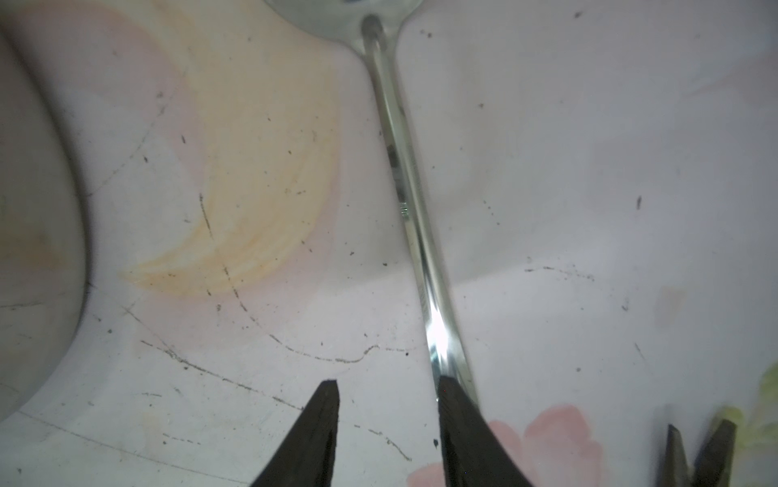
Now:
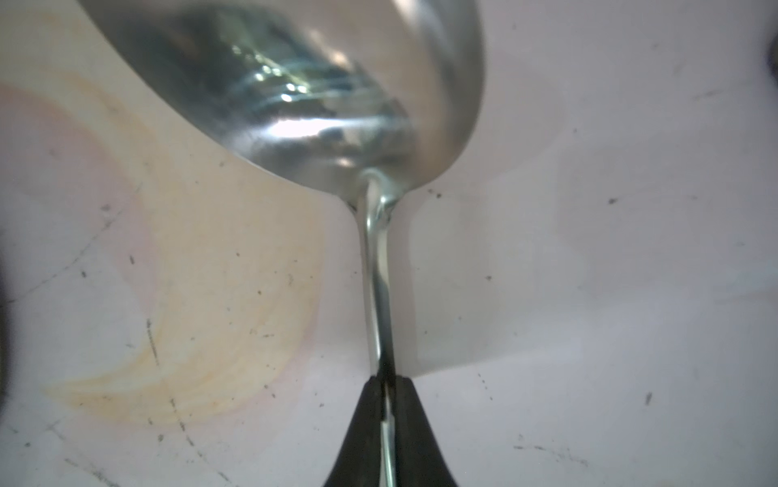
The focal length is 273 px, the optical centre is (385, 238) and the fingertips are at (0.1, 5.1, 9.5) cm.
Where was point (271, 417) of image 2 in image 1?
[310, 272]
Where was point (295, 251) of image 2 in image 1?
[316, 108]
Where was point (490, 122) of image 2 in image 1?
out of view
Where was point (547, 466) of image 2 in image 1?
[558, 285]
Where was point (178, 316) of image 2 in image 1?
[224, 186]
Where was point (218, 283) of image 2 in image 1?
[255, 149]
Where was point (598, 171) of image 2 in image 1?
out of view
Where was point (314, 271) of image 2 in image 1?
[333, 124]
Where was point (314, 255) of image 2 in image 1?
[332, 109]
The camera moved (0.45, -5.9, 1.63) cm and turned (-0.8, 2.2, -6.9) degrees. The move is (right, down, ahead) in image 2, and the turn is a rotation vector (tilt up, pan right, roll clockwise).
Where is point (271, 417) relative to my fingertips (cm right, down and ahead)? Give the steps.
In image 1: (310, 272)
Lens distortion: small
Without the rotation = (310, 272) rotated by (0.8, -2.2, 6.9) degrees = (295, 259)
Disparity in y = 259 - 417 = -158 px
Pixels from centre = 259 - 238 = 21 px
Depth = (focal length * move down - pixels from centre * move ahead) / disparity = (273 * (-5.9) - 21 * 1.63) / (-158) = (-1610.7 - 34.23) / (-158) = -1644.93 / (-158) = 10.4 cm
Right of the camera ~ -4.3 cm
Down from the camera ~ 6.4 cm
From the fingertips = (right, down, depth) - fingertips = (-4.3, 6.4, 10.4) - (0.1, 5.1, 9.5) = (-4.4, 1.3, 0.9) cm
Between the fingers? maybe
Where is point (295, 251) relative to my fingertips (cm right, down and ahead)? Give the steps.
In image 1: (316, 108)
Lens distortion: small
Without the rotation = (316, 108) rotated by (0.8, -2.2, 6.9) degrees = (321, 94)
Disparity in y = 94 - 251 = -157 px
Pixels from centre = 94 - 238 = -144 px
Depth = (focal length * move down - pixels from centre * move ahead) / disparity = (273 * (-5.9) - (-144) * 1.63) / (-157) = (-1610.7 - (-234.72)) / (-157) = -1375.98 / (-157) = 8.8 cm
Right of the camera = (x - centre x) * depth / focal length = (295 - 385) * 8.8 / 273 = -2.9 cm
Down from the camera = (y - centre y) * depth / focal length = (251 - 238) * 8.8 / 273 = 0.4 cm
From the fingertips = (right, down, depth) - fingertips = (-2.9, 0.4, 8.8) - (0.1, 5.1, 9.5) = (-3.0, -4.7, -0.7) cm
Between the fingers? no
